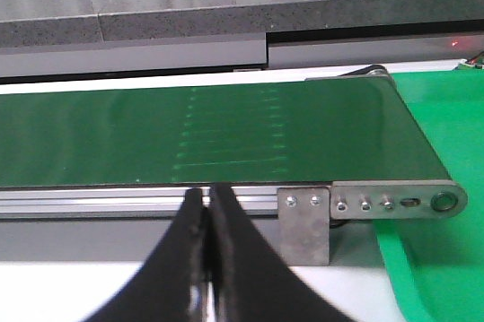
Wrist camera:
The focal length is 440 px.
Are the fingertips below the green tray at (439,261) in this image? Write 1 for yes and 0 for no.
0

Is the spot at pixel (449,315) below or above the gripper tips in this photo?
below

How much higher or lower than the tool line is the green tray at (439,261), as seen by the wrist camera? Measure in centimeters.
down by 13.9 centimetres

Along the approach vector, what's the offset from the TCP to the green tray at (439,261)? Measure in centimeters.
14.4 centimetres

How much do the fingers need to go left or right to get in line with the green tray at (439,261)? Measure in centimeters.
right by 15.8 centimetres

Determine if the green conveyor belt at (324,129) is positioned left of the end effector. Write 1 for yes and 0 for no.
0

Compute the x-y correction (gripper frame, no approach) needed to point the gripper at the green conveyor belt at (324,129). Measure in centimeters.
right by 9.1 centimetres, down by 7.1 centimetres

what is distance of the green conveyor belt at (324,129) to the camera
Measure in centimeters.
34.3 centimetres

